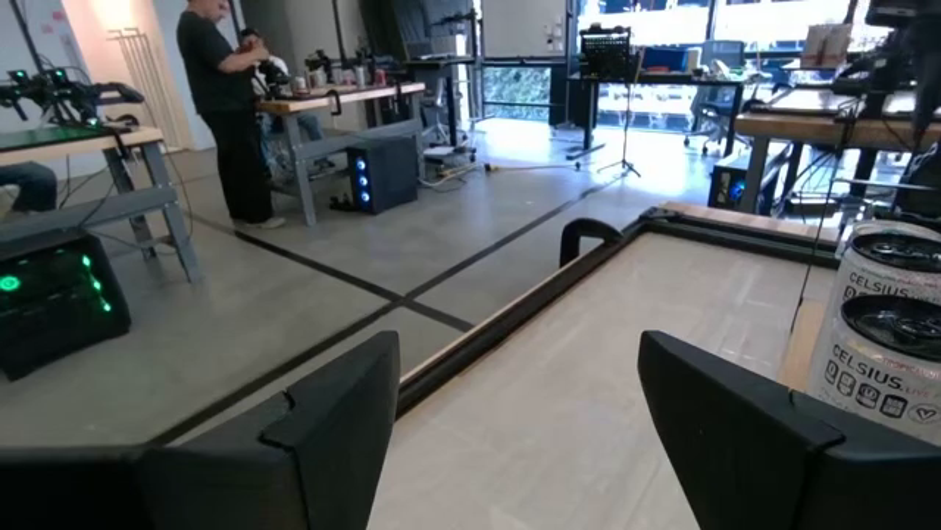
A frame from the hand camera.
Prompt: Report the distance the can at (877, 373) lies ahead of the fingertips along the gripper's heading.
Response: Still 7.9 cm.

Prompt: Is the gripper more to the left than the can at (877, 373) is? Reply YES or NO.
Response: YES

